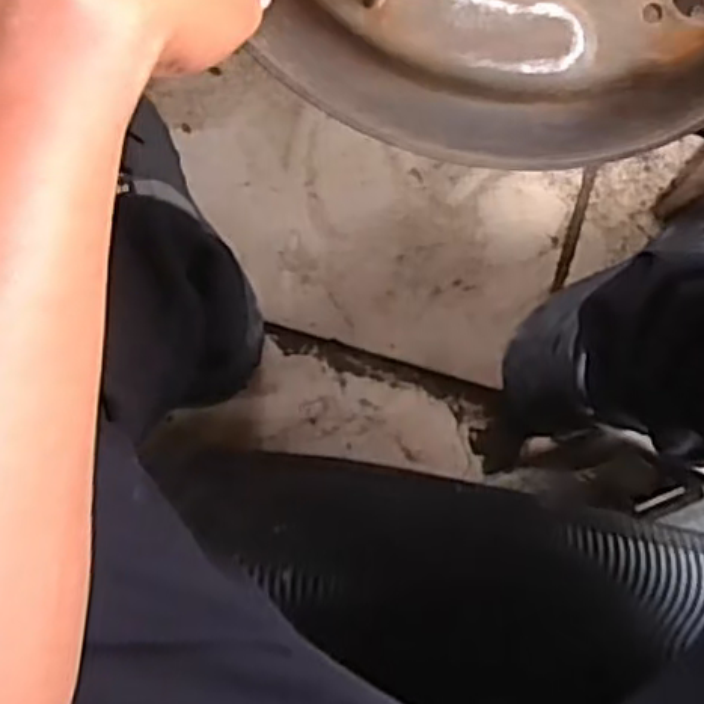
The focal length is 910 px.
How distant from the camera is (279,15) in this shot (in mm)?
346

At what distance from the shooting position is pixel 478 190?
2.323 ft

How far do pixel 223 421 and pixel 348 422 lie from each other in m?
0.094

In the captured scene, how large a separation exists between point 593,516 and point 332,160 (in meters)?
0.336

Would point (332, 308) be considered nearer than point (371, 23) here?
No

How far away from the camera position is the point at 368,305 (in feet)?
2.348

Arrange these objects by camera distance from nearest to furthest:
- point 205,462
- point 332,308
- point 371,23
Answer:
point 371,23
point 205,462
point 332,308

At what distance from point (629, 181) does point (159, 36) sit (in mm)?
550

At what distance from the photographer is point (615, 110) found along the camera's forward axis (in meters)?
0.360

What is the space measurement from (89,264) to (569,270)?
531 mm

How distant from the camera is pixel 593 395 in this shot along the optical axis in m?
0.629

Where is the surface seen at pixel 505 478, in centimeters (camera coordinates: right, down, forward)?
(11.5, 8.9, 69.9)

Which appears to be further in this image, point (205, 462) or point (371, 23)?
point (205, 462)

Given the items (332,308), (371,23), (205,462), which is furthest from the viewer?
(332,308)

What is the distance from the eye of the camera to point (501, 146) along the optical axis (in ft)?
1.183

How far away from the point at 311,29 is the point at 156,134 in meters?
0.356

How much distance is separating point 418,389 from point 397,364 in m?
0.026

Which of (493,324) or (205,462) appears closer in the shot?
(205,462)

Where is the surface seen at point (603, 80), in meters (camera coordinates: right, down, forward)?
(0.103, -0.110, 0.351)

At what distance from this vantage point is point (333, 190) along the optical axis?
708mm

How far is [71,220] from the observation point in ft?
0.763

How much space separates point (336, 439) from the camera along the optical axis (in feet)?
2.377

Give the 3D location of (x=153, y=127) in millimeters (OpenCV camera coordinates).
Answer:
(-150, -171, 680)
